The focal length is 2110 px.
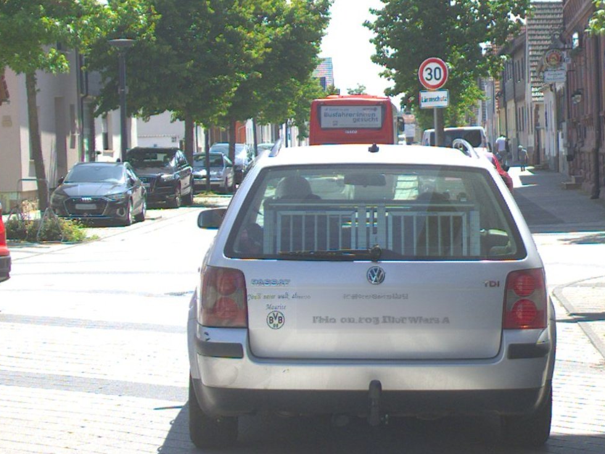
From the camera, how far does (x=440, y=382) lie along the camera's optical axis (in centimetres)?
892

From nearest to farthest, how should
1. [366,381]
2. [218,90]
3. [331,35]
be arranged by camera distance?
[366,381] → [218,90] → [331,35]

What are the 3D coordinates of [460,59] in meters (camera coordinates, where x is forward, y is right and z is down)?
(39.62, 2.98, -3.13)

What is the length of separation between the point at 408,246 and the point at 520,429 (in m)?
1.20

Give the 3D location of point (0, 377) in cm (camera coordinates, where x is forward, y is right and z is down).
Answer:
(1382, -196, 97)

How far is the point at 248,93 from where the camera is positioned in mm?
64791

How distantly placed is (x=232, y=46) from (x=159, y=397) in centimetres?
5332

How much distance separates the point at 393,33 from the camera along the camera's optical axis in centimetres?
4124

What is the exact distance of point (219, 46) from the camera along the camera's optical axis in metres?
64.1

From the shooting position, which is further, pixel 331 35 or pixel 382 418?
pixel 331 35

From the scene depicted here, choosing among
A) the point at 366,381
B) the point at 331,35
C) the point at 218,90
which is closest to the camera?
the point at 366,381

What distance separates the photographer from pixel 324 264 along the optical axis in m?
9.03

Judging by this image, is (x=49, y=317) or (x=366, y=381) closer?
(x=366, y=381)

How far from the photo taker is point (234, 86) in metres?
64.6

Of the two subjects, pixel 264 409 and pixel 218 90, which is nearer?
pixel 264 409

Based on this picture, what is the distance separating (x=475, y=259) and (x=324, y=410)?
0.93 meters

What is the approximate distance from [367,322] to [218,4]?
54798 mm

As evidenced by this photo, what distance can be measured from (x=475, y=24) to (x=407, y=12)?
1.41m

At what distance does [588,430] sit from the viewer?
10.7 meters

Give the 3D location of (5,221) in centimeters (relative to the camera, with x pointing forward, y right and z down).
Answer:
(1887, -263, -5)

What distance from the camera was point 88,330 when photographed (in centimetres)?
1686

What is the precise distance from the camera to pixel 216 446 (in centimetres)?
974

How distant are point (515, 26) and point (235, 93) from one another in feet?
82.2
